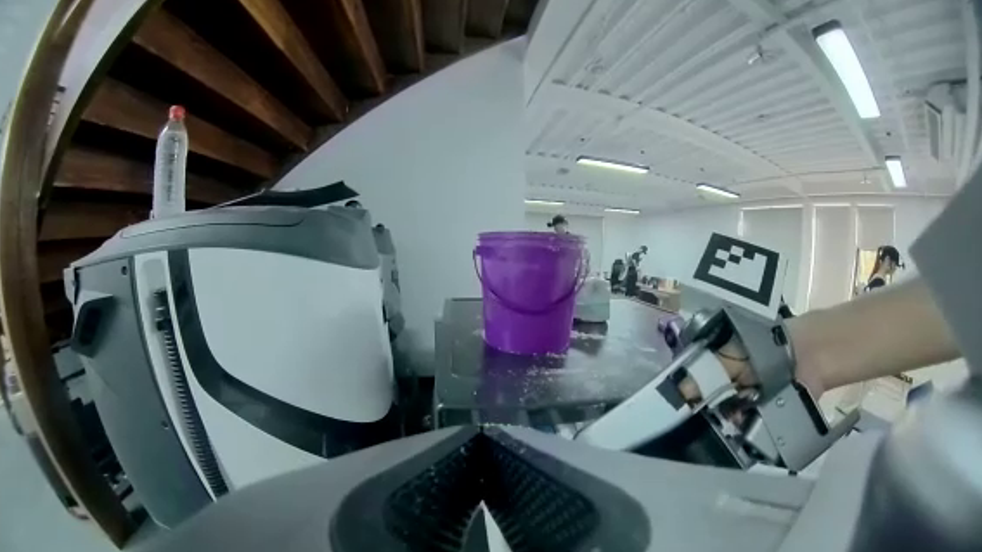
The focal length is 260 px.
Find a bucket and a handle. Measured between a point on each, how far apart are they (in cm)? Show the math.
Bucket: at (532, 274), depth: about 32.3 cm
Handle: at (582, 270), depth: about 35.2 cm
Offset across the image: about 8.0 cm
Depth offset = 35.2 - 32.3 = 2.9 cm
Straight-line distance = sqrt(offset across the image^2 + depth offset^2) = sqrt(8.0^2 + 2.9^2) = 8.5 cm
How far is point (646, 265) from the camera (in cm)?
440.9
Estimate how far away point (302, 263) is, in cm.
32.9
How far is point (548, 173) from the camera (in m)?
3.781
